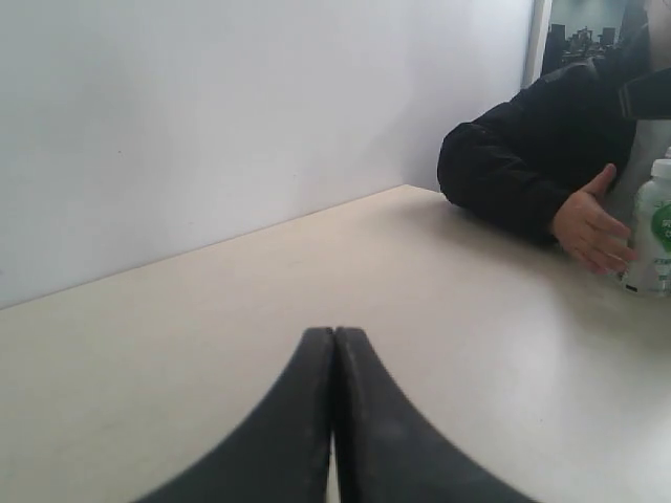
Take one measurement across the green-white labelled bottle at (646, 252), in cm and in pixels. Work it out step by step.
True size ≈ 13.8 cm
Opposite edges: (646, 181), (646, 293)
Apparent size = 293 - 181 = 112 px
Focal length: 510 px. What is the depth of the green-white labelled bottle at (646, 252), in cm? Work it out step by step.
Depth = focal length · true size / apparent size = 510 · 13.8 / 112 = 62.8 cm
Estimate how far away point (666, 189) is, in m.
0.573
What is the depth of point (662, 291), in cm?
62.5
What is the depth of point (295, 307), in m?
0.609
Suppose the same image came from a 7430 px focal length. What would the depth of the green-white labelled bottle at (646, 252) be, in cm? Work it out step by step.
Depth = focal length · true size / apparent size = 7430 · 13.8 / 112 = 915.5 cm
